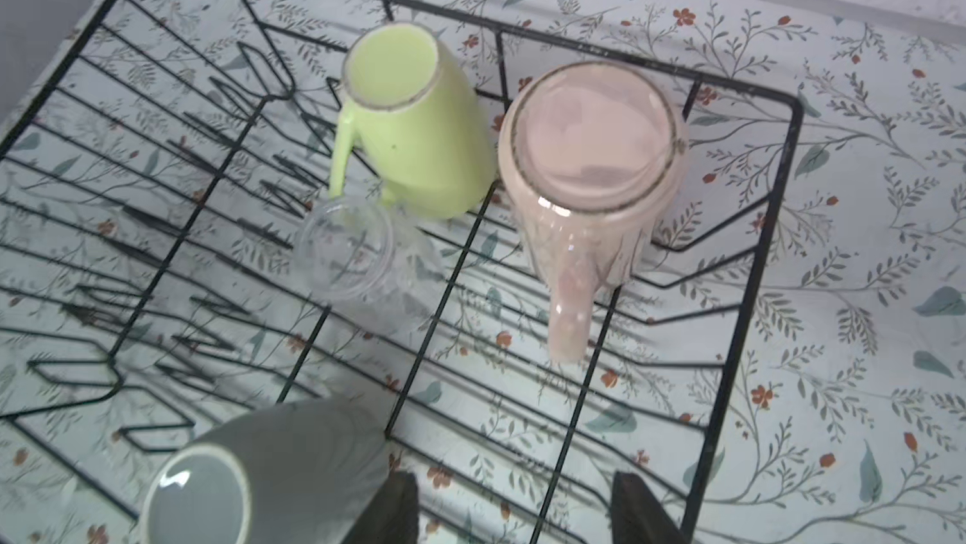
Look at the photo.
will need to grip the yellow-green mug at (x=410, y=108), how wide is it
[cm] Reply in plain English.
It's about 8.7 cm across.
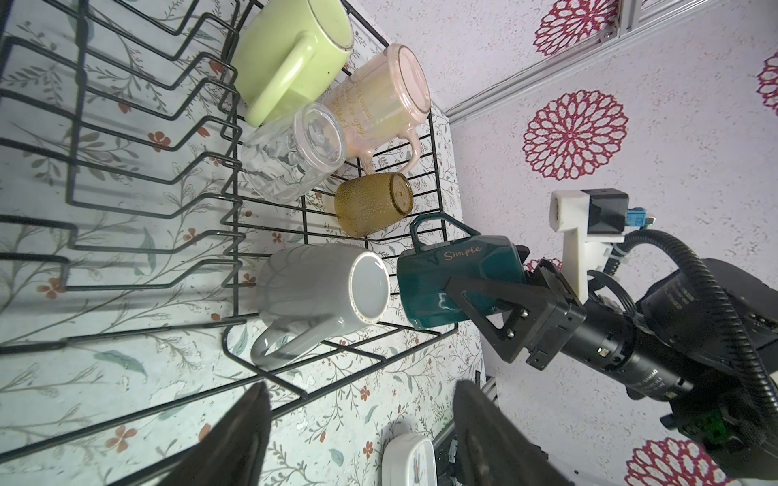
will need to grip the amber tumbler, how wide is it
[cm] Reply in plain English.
It's about 6.6 cm across.
